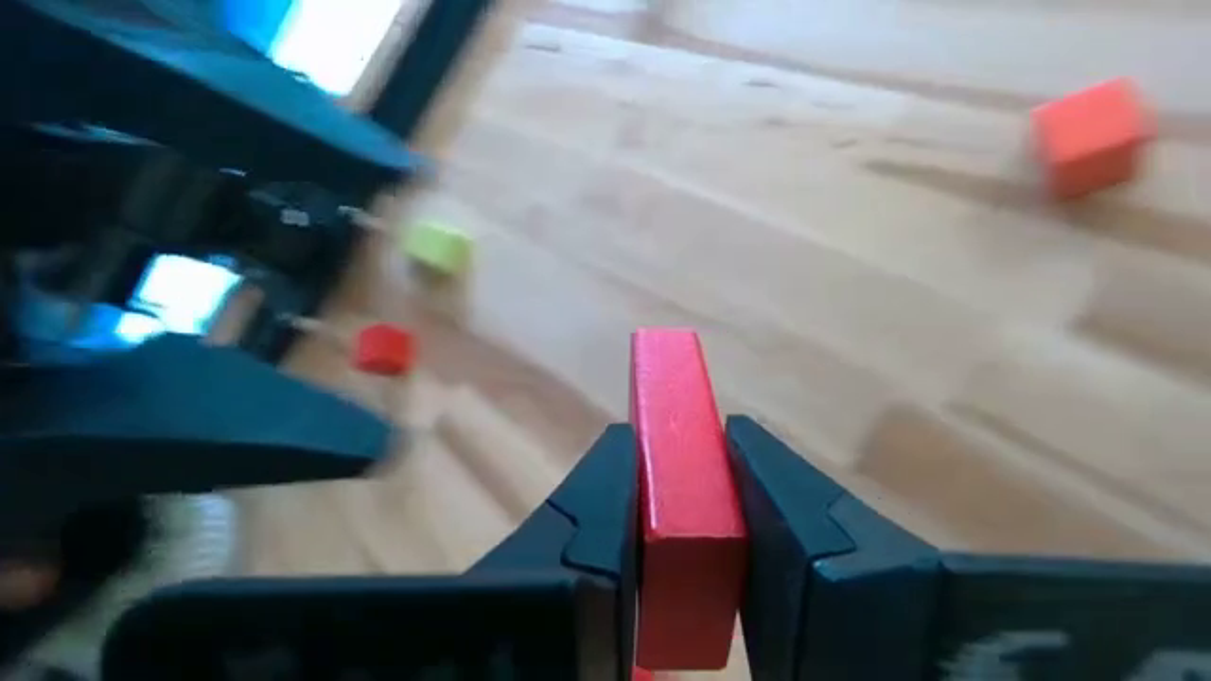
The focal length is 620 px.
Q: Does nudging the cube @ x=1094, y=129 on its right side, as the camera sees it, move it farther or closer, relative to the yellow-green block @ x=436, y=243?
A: closer
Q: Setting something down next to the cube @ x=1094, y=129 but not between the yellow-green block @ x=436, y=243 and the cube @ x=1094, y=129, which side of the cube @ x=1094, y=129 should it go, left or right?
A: right
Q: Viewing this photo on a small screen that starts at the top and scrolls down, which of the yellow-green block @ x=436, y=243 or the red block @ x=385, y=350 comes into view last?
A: the red block
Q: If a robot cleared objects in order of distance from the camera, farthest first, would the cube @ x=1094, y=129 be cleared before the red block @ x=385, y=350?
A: no
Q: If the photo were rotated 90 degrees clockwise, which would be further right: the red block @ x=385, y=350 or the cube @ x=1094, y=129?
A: the cube
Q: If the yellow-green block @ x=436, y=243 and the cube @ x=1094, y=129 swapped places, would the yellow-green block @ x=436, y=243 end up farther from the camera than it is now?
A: no
